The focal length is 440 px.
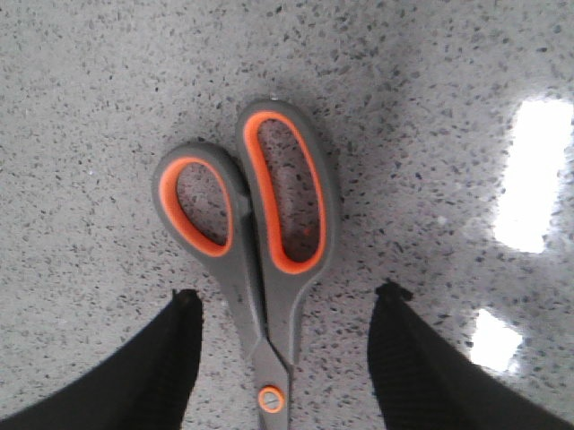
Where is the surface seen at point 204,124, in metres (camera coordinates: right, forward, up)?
(-0.036, 0.191, 0.031)

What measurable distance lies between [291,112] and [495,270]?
0.311 ft

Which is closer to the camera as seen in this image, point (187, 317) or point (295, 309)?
point (187, 317)

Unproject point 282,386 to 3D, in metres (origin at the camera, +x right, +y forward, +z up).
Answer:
(-0.002, 0.183, -0.078)

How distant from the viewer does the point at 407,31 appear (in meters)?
0.16

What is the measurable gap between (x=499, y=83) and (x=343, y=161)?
0.06 m

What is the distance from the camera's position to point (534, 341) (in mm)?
159

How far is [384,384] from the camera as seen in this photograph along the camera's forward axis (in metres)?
0.10

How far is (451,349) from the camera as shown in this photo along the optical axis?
0.09 metres

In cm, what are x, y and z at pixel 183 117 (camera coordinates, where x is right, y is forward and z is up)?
(-4.6, 19.4, 3.5)

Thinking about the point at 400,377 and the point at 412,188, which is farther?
the point at 412,188

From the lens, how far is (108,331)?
215mm

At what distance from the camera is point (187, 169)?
19.5 cm

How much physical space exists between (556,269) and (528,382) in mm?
43

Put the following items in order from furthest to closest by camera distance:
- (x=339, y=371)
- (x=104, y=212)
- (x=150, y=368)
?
1. (x=104, y=212)
2. (x=339, y=371)
3. (x=150, y=368)

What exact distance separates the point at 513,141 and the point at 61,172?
0.645 feet

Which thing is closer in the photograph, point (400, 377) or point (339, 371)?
point (400, 377)

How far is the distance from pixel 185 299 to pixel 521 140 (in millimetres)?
124

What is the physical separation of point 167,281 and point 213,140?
2.71 inches

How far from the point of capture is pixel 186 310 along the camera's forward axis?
0.10 metres

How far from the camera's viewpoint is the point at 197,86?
190 mm

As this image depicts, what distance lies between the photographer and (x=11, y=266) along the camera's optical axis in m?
0.23

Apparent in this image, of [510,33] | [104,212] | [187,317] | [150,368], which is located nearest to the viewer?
[150,368]
